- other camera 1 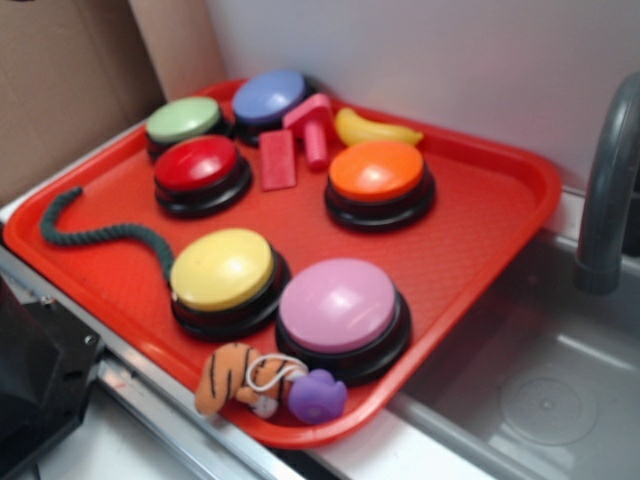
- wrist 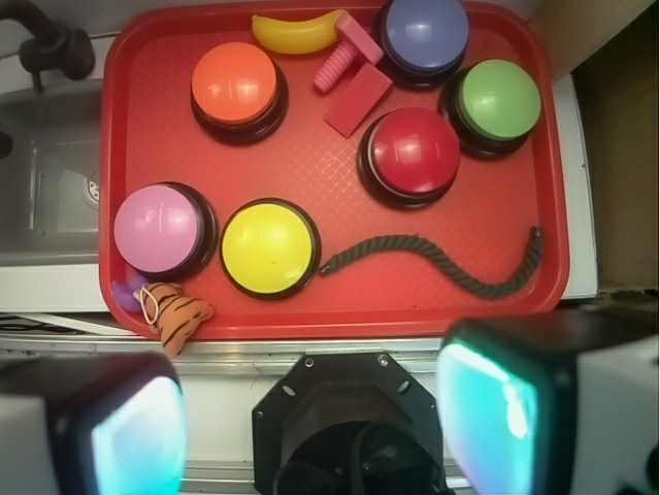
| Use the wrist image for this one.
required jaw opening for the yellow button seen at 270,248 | 0.08 metres |
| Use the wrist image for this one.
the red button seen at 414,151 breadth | 0.08 metres |
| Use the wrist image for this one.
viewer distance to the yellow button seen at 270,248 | 0.26 metres |
